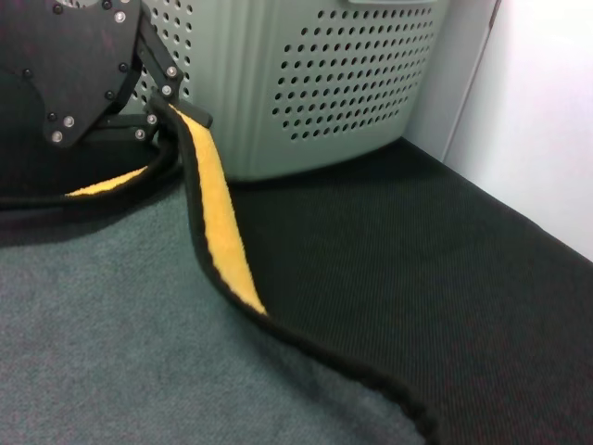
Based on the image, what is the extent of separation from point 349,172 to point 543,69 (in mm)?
157

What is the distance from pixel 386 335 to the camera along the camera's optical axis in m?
0.283

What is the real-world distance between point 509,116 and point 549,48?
2.19 inches

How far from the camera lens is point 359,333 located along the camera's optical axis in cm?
28.0

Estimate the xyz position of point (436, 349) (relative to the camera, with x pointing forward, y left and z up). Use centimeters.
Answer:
(28.2, -6.7, -6.3)

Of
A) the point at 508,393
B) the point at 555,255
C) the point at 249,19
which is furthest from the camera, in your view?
the point at 555,255

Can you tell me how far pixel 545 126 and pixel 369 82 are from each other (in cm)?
13.2

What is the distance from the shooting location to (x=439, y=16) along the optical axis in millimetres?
444

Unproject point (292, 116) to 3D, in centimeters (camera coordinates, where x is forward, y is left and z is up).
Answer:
(38.5, 0.7, 7.4)

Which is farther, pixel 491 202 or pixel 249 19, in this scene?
pixel 491 202

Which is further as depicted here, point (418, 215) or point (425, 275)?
point (418, 215)

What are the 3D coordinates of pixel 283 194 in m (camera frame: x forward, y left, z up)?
(0.389, 0.013, 0.021)

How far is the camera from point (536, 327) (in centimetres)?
31.6

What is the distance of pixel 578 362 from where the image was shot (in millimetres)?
297

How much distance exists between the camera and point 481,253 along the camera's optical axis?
14.73 inches

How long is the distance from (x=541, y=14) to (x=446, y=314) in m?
0.238

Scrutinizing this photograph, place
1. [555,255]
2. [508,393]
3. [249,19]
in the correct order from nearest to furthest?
[508,393]
[249,19]
[555,255]

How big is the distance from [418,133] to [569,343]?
0.257 meters

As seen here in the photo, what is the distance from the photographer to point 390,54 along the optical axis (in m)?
0.425

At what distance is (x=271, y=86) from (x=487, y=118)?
0.629 feet

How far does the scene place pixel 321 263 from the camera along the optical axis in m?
0.325

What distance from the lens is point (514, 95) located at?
1.408 ft

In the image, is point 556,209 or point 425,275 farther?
point 556,209
